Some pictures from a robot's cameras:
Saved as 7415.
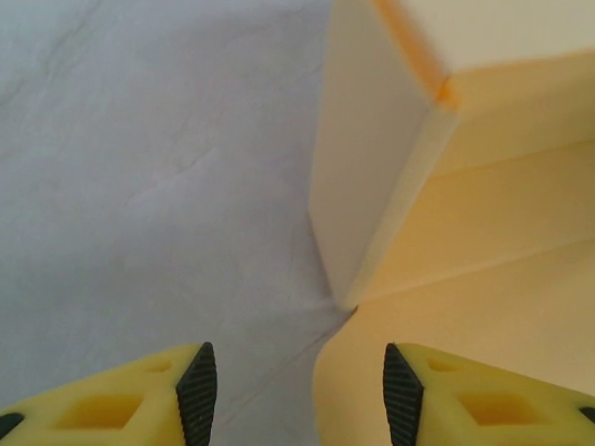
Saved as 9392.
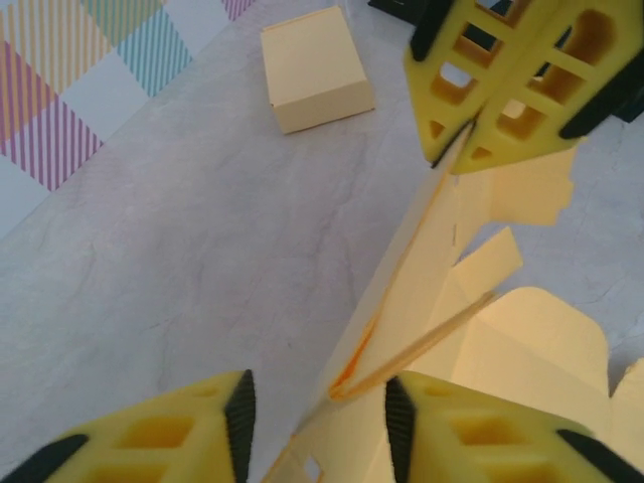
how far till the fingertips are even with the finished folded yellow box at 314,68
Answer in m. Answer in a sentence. The forward offset of the finished folded yellow box at 314,68 from the gripper's fingertips along the approach axis is 0.394 metres.
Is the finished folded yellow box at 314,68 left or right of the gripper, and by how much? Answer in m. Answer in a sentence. The side offset from the fingertips to the finished folded yellow box at 314,68 works out to 0.002 metres left.
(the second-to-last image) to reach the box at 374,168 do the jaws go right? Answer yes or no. Yes
